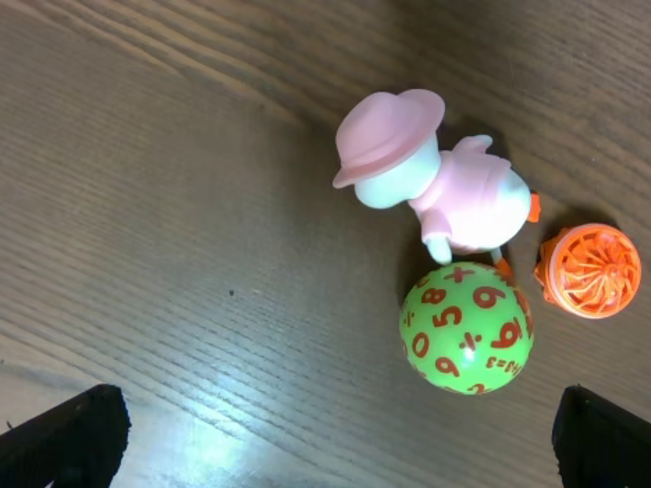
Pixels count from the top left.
Operator: Measuring each object's horizontal distance from the right edge of the image, which is farther, the orange toy located at (587, 271) or the pink toy located at (473, 202)?
Robot: the pink toy
Operator: For someone standing across from the camera and looking straight back at it, is the orange toy located at (587, 271) to the right or left of the pink toy located at (473, 202)?
Robot: left
